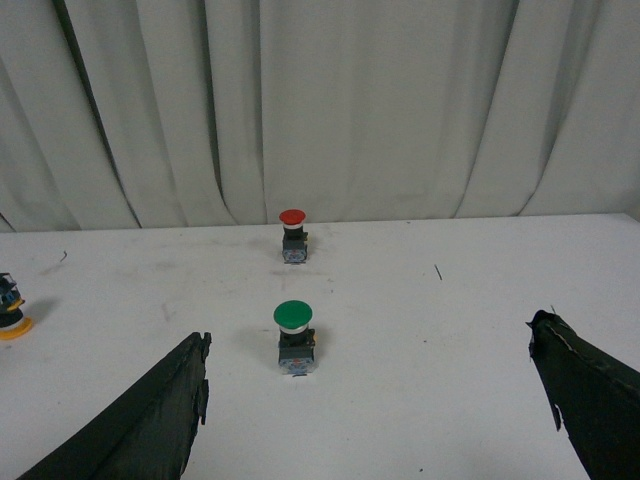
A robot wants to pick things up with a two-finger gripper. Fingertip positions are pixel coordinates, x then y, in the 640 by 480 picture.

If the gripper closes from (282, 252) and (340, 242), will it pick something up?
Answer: No

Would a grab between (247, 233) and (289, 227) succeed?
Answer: No

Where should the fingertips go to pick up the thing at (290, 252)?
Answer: [[273, 234], [313, 231]]

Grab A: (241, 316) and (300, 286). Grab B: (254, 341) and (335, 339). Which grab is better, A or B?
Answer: B

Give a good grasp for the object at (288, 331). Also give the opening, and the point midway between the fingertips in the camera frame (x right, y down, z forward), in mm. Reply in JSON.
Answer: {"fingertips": [[265, 336], [324, 333]], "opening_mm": 60, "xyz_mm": [-27, 92, 406]}

